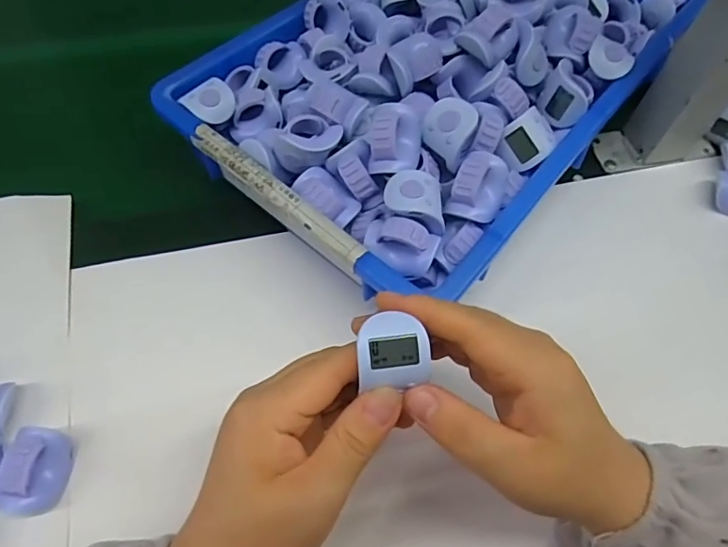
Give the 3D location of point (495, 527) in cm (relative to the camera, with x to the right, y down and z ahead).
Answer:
(7.1, 13.7, 28.3)

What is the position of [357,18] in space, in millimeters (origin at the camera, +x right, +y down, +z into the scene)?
(-5, -199, 409)

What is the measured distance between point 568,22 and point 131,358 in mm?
376

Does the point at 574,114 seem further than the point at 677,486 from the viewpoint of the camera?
Yes

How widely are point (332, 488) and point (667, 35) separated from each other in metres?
0.382

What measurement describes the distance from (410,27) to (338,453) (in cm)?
30.6

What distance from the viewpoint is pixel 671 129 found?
1.254 feet

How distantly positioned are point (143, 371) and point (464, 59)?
29.4cm

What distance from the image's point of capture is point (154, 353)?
359 mm

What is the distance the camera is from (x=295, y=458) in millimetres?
217

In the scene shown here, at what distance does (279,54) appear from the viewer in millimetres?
389

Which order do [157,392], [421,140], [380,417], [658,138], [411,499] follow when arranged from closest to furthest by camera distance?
[380,417]
[411,499]
[421,140]
[157,392]
[658,138]

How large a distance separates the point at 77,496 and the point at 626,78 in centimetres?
42.3

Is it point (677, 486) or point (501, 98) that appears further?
point (501, 98)

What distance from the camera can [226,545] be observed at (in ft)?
0.660

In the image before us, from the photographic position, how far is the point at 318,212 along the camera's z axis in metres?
0.299

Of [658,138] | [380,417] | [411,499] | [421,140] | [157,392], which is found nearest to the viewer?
[380,417]

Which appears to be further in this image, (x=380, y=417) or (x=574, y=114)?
(x=574, y=114)

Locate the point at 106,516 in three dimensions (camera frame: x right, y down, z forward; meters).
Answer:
(-0.144, 0.135, 0.293)

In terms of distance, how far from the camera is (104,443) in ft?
1.018

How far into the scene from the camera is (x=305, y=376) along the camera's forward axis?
0.221 m

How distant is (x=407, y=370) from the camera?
22.0 cm

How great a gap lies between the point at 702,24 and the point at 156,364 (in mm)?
422
